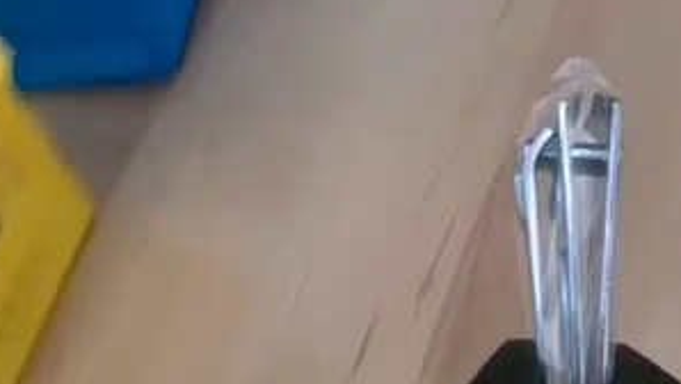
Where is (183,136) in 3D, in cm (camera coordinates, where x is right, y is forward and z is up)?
(-4.4, 23.6, 1.6)

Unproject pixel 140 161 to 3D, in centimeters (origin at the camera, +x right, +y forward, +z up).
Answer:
(-5.7, 23.6, 0.8)

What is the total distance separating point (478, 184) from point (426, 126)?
0.082 ft

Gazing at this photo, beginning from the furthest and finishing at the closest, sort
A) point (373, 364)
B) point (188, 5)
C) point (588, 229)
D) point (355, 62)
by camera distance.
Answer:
point (188, 5) > point (355, 62) > point (373, 364) > point (588, 229)

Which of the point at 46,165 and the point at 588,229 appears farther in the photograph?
the point at 46,165

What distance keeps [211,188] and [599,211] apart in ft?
0.471

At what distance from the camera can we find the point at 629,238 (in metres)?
0.173

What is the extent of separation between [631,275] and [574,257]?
0.083 metres

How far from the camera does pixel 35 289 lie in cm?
20.8

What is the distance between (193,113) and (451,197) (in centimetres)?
8.8

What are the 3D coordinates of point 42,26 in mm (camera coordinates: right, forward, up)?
(-78, 225, 44)

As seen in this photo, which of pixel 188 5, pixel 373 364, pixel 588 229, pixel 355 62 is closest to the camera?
pixel 588 229

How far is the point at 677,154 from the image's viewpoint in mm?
181

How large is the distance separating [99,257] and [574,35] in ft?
0.485

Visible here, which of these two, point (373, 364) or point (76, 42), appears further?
point (76, 42)

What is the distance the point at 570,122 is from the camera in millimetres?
101

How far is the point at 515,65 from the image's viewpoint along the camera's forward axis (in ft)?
0.694

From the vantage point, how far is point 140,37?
23.1 centimetres

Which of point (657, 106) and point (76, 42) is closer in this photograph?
point (657, 106)

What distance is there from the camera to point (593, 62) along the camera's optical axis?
20.4 cm

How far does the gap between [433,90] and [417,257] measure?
5.3cm

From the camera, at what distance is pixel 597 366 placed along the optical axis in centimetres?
9.1

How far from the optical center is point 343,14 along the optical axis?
242mm
